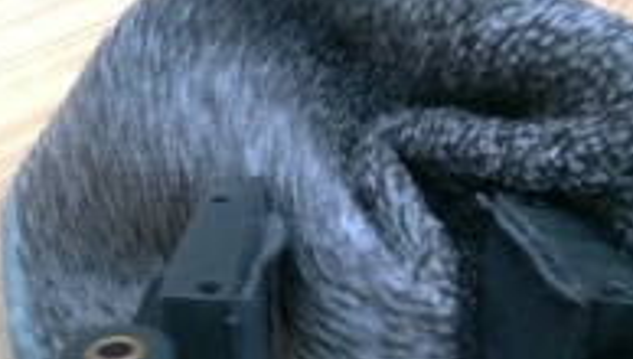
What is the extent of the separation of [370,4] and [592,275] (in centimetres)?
5.3

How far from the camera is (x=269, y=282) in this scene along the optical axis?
0.090m

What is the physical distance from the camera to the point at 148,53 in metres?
0.122

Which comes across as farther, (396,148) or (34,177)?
(34,177)

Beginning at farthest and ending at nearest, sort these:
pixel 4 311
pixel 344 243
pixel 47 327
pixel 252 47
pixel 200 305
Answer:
pixel 4 311, pixel 47 327, pixel 252 47, pixel 344 243, pixel 200 305

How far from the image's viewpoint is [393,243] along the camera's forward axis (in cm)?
9.4

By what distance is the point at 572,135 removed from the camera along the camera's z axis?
0.090 meters

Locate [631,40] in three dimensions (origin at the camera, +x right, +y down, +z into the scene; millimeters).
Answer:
(39, -17, 90)

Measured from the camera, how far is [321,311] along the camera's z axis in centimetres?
9.1

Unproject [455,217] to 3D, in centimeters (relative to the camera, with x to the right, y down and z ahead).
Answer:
(1.9, 0.5, 9.9)

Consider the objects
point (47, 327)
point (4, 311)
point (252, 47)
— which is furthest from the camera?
point (4, 311)

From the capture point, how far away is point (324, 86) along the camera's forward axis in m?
0.111

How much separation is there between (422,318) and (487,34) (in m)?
0.040

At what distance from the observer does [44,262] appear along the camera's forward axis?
0.140 meters

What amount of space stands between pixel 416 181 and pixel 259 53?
1.32 inches

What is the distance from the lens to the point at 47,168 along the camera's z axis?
0.465ft

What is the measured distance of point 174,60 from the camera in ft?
0.392

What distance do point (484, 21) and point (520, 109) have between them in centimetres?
1.3

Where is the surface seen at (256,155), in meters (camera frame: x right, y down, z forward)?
(-0.009, -0.003, 0.105)

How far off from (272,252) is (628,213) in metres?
0.044

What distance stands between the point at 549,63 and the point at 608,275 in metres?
0.031

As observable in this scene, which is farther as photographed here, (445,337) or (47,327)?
(47,327)
